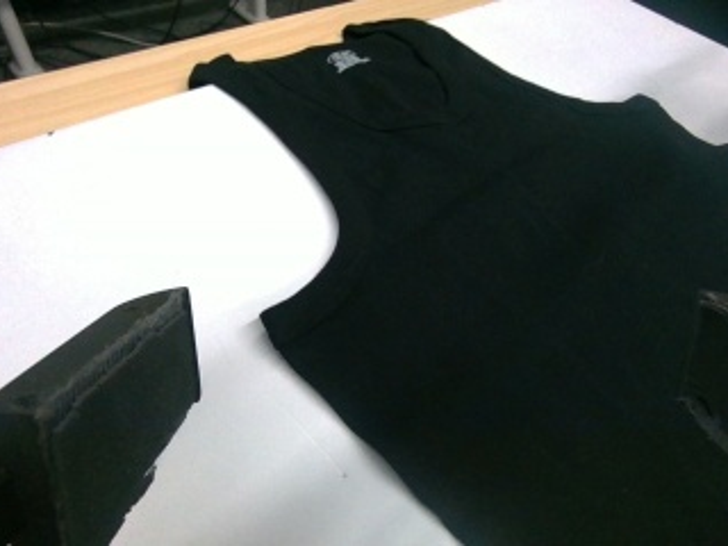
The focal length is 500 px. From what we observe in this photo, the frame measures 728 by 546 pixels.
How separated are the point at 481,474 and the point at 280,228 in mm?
155

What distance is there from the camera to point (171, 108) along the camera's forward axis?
1.045ft

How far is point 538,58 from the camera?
0.434 m

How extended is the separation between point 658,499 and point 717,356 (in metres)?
0.152

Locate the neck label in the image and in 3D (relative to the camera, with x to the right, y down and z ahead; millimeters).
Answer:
[344, 60], at (-14, -162, 377)

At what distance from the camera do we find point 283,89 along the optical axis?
0.340 m

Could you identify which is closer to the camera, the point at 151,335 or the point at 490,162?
the point at 151,335

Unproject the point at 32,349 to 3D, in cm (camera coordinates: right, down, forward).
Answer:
(-13.4, 3.1, 20.8)

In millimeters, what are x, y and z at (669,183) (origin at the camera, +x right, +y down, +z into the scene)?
(211, -62, 327)

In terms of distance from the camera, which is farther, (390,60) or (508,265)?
(390,60)

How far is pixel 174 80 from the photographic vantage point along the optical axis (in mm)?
374

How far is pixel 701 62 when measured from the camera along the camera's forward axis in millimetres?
471

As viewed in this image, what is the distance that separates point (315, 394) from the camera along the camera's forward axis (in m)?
0.208

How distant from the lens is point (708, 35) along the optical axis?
1.695ft

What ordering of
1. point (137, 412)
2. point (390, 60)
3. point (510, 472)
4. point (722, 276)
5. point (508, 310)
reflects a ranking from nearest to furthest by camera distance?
1. point (137, 412)
2. point (510, 472)
3. point (508, 310)
4. point (722, 276)
5. point (390, 60)

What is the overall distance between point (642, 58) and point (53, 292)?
51.9cm

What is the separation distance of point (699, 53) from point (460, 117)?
331 mm

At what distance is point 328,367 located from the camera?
0.214 meters
